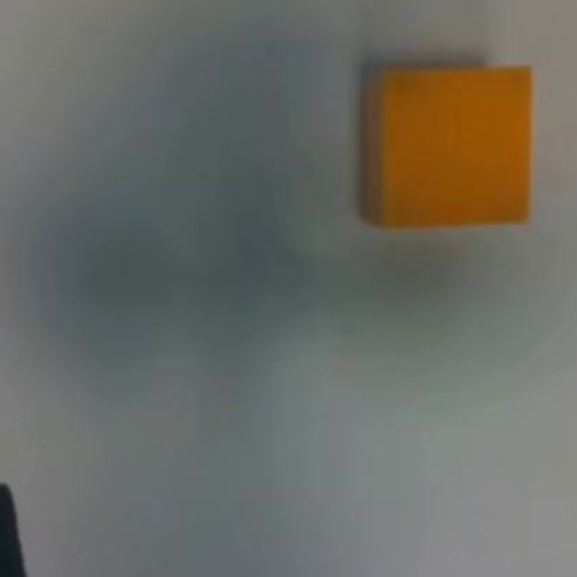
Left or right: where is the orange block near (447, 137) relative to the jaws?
right

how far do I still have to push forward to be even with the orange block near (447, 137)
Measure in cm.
12.1

